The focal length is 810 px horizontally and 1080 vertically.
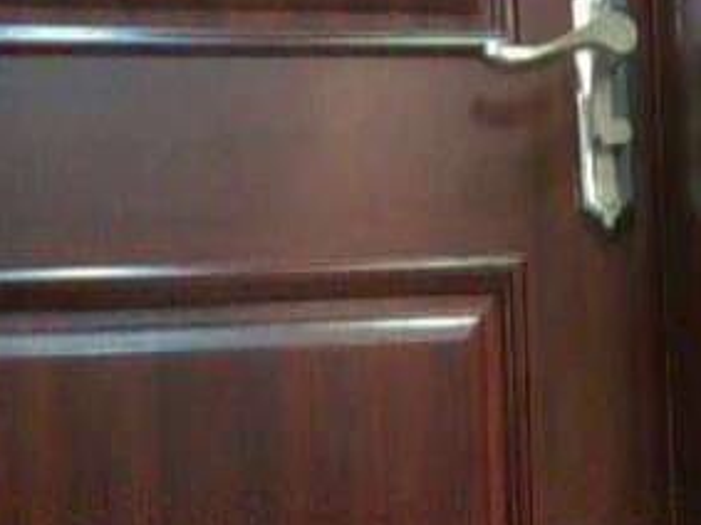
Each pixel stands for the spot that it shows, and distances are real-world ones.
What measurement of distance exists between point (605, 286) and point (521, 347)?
7.8cm

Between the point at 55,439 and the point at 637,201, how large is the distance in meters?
0.462

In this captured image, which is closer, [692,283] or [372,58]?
[692,283]

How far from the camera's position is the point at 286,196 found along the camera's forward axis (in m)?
0.629

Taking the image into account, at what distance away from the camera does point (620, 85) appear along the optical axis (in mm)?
628

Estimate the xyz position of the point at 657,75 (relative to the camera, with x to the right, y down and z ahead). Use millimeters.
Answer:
(245, -111, 631)

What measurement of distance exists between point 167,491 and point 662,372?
1.269 ft

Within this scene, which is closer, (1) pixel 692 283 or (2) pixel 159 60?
(1) pixel 692 283

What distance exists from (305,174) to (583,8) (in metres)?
0.241

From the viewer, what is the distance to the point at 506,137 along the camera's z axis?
640 mm

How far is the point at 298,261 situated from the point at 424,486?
0.160 meters

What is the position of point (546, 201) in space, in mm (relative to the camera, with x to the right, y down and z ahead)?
(157, -37, 634)

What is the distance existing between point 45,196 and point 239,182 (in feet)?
0.452

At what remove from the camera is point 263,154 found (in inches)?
24.89

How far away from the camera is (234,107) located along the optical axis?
0.635 meters

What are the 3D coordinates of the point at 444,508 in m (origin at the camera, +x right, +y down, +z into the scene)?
(0.075, 0.141, 0.607)

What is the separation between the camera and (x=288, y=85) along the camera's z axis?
2.095 ft

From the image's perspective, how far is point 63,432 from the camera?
1.985ft

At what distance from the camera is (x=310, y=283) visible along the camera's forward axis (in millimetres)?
622

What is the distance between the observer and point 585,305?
2.053ft

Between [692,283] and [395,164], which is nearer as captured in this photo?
[692,283]
